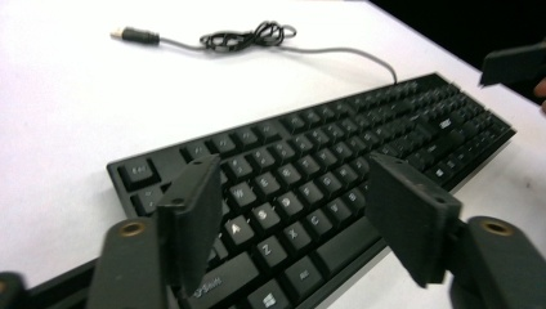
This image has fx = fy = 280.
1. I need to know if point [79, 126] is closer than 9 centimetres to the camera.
No.
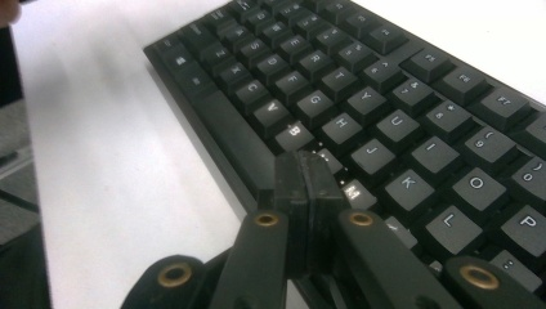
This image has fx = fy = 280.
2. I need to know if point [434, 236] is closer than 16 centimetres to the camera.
Yes.
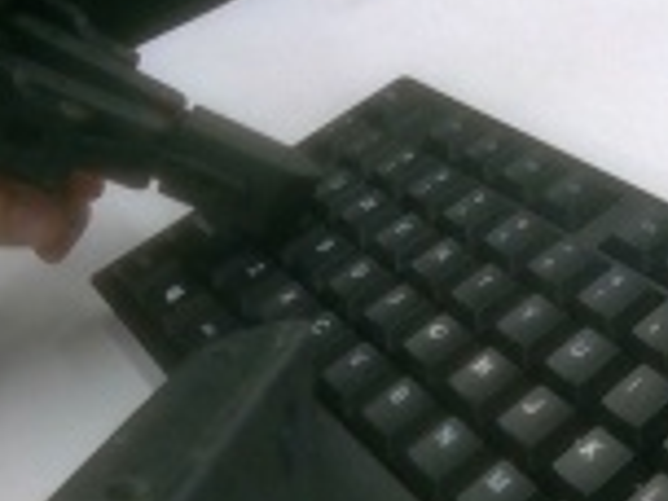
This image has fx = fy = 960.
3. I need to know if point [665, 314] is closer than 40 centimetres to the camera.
Yes.
